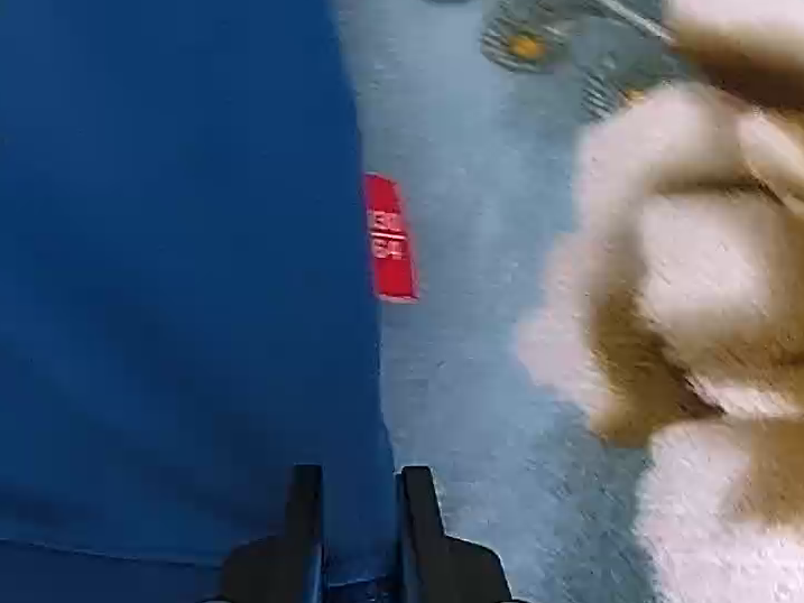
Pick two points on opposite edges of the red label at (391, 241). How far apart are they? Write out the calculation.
Physical span ≈ 3.0 cm
Endpoints: (385, 177), (397, 303)
Span in pixels = sqrt((397 - 385)^2 + (303 - 177)^2) = 127 px
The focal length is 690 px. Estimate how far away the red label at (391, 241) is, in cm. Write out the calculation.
Distance from the camera = focal length * physical span / span in pixels = 690 * 3.0 / 127 = 16.3 cm
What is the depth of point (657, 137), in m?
0.14
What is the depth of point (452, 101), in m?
0.16
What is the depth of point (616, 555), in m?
0.13
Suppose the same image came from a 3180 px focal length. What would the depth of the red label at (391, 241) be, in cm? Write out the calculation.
Distance from the camera = focal length * physical span / span in pixels = 3180 * 3.0 / 127 = 75.1 cm
